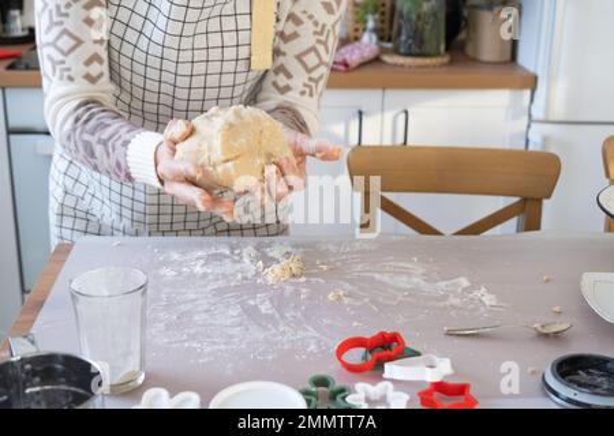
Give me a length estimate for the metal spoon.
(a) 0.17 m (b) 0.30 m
a
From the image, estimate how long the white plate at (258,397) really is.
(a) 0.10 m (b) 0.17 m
a
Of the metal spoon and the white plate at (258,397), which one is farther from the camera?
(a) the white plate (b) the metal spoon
b
